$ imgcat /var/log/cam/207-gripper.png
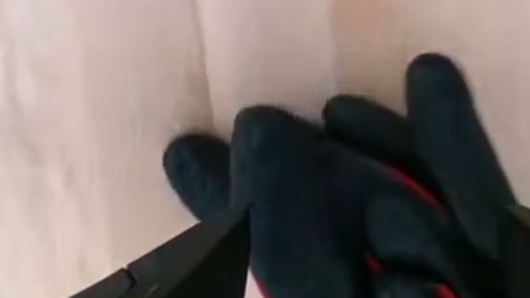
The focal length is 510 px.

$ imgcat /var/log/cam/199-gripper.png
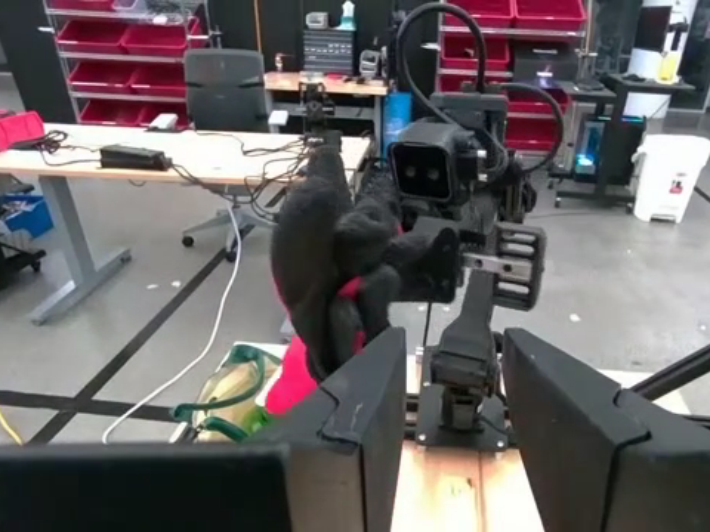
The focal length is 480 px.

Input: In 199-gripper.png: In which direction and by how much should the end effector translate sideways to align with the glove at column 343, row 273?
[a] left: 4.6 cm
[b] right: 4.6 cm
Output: [a]
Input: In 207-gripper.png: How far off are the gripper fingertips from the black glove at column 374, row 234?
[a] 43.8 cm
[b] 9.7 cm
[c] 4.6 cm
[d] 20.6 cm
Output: [c]
